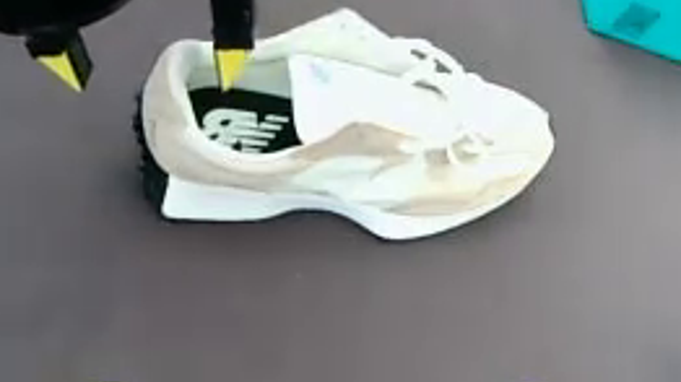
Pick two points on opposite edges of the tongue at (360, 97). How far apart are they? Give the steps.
Actual size ≈ 8.8 cm
Edges: (295, 98), (438, 96)
Size in the image = sqrt((438 - 295)^2 + (98 - 96)^2) = 143 px
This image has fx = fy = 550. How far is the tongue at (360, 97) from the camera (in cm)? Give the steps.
Depth = focal length * actual size / size in the image = 550 * 8.8 / 143 = 33.8 cm
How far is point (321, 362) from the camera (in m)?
0.35
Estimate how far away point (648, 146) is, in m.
0.46
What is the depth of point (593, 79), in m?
0.47
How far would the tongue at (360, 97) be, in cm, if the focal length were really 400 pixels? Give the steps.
Depth = focal length * actual size / size in the image = 400 * 8.8 / 143 = 24.6 cm
